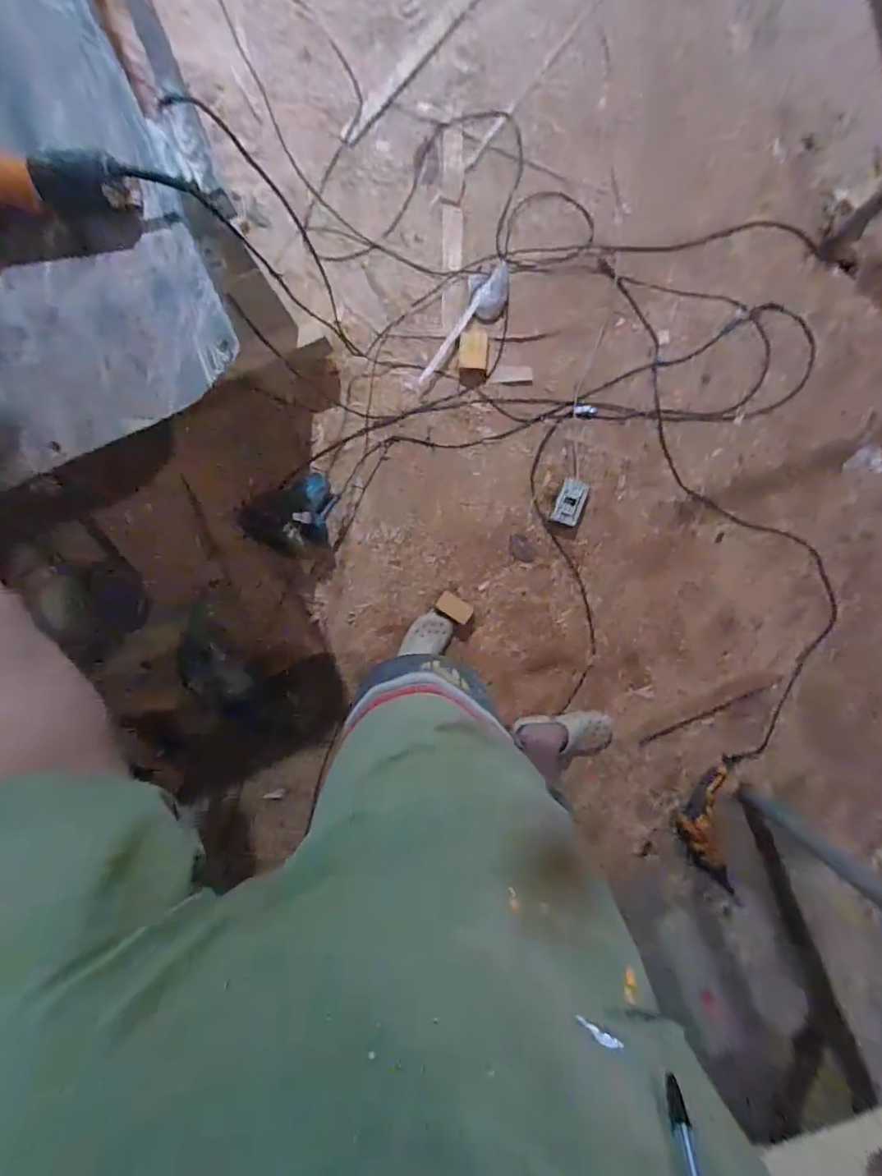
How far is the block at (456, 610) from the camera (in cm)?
138.0
